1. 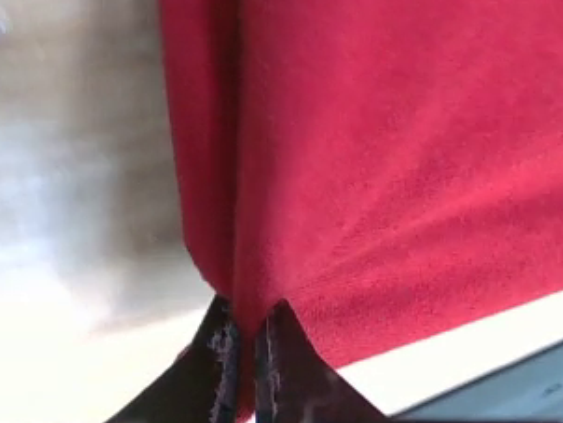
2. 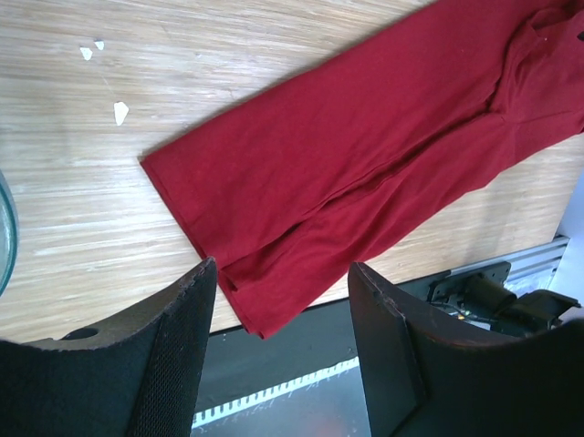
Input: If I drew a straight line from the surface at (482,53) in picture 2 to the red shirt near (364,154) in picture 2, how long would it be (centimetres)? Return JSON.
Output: {"estimate_cm": 18.5}
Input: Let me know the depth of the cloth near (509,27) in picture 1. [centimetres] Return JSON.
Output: {"estimate_cm": 14.9}
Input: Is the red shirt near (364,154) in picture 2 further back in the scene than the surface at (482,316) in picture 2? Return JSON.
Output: {"estimate": false}
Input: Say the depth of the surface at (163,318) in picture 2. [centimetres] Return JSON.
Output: {"estimate_cm": 8.4}
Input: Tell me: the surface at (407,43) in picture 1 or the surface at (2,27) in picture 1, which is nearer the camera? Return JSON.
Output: {"estimate": "surface at (2,27) in picture 1"}
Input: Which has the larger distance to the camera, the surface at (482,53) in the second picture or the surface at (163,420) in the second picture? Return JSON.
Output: {"estimate": "surface at (482,53) in the second picture"}
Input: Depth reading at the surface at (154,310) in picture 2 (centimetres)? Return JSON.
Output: {"estimate_cm": 8.8}
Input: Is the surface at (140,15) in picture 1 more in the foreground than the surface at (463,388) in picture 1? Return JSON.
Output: {"estimate": true}
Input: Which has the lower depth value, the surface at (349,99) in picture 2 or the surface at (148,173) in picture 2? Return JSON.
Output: {"estimate": "surface at (148,173) in picture 2"}
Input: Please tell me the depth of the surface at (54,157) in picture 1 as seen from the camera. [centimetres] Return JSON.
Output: {"estimate_cm": 12.9}
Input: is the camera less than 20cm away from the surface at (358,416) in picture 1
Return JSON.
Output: {"estimate": true}
